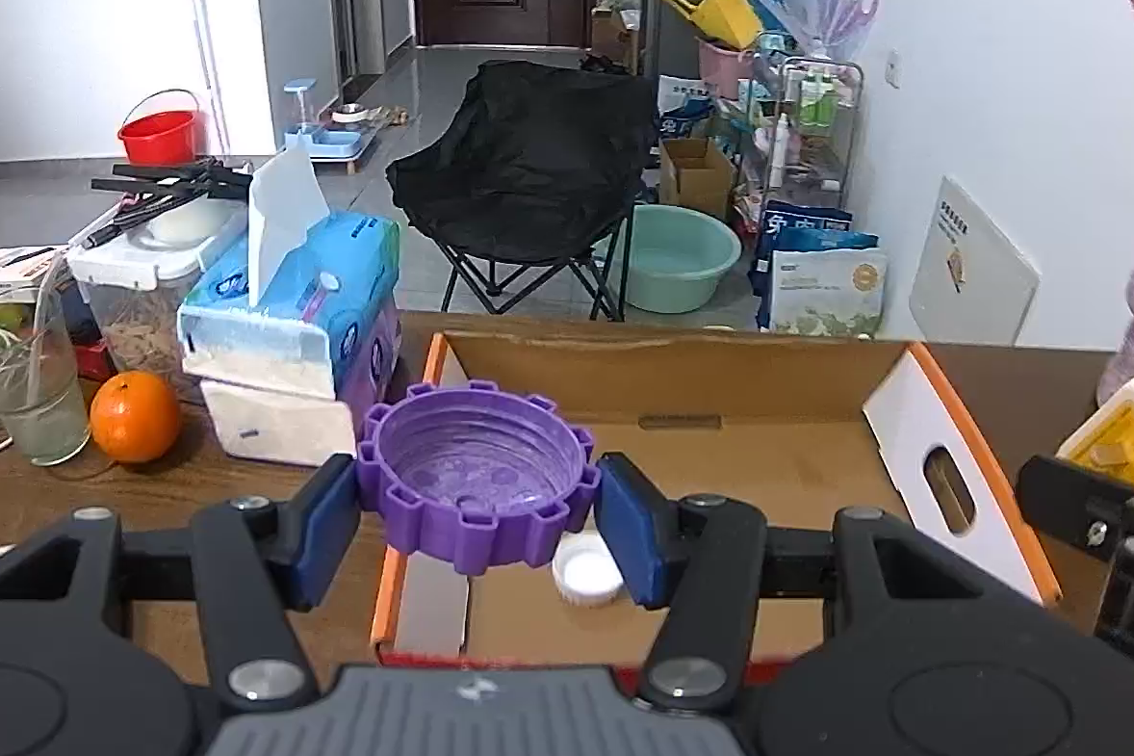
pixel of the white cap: (588, 571)
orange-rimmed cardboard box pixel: (957, 412)
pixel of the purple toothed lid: (480, 484)
